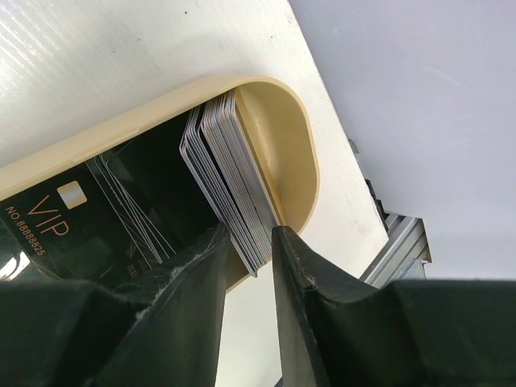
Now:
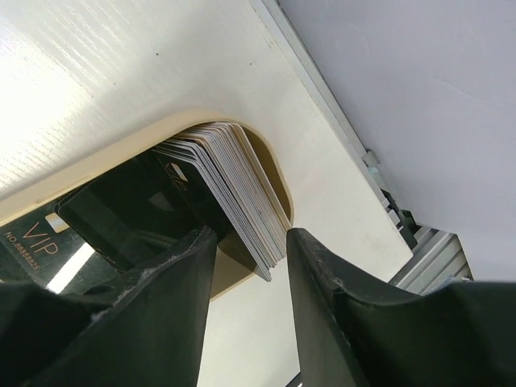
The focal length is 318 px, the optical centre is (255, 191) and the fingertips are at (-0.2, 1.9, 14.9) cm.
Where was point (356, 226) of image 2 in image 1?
[348, 211]
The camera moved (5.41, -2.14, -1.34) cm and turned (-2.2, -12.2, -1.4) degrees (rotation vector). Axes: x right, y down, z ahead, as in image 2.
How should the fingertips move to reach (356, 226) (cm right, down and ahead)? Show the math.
In image 1: (348, 211)
Lens distortion: small
Corrected for the turn = (348, 211) rotated by (2.2, 12.2, 1.4) degrees = (427, 203)
Disparity in x = 427 − 356 = 71 px
Pixels from centre = 427 − 255 = 172 px
Depth = (focal length × move right − pixels from centre × move ahead) / disparity = (318 × 5.41 − 172 × (-1.34)) / 71 = (1720.38 − (-230.48)) / 71 = 1950.86 / 71 = 27.5 cm
Right of the camera = (x − centre x) × depth / focal length = (356 − 255) × 27.5 / 318 = 8.7 cm
Down from the camera = (y − centre y) × depth / focal length = (226 − 191) × 27.5 / 318 = 3.0 cm
Offset = (right, down, depth) − fingertips = (8.7, 3.0, 27.5) − (-0.2, 1.9, 14.9) = (8.9, 1.1, 12.6) cm
If I closed now, would that point be between the fingertips? no
